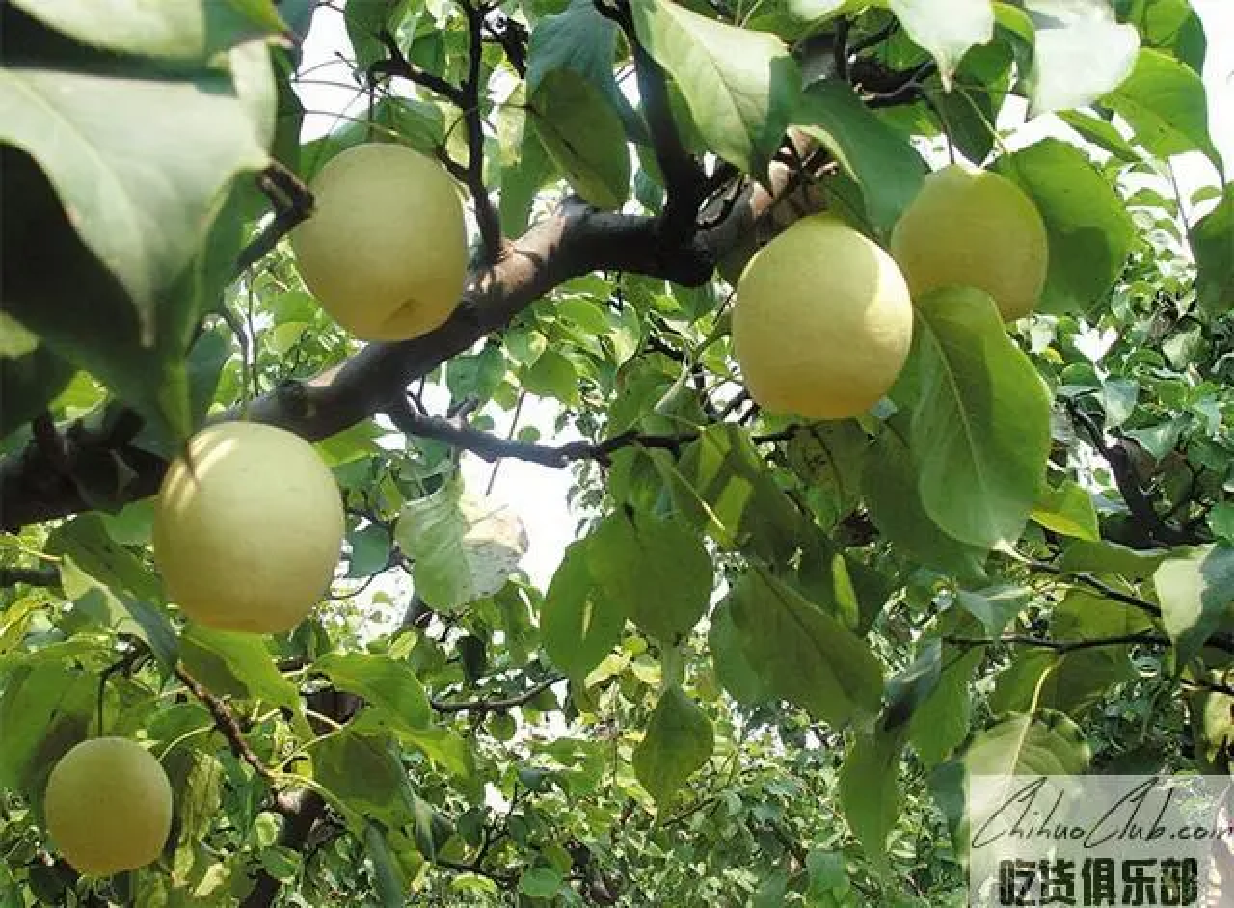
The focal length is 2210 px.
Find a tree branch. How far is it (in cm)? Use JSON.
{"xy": [544, 452], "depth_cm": 107.6}
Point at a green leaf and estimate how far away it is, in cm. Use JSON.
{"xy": [976, 421], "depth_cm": 93.4}
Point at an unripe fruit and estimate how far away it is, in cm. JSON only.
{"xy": [247, 529], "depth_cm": 81.1}
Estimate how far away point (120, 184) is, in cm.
61.9
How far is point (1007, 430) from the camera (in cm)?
92.9
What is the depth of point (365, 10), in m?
1.013
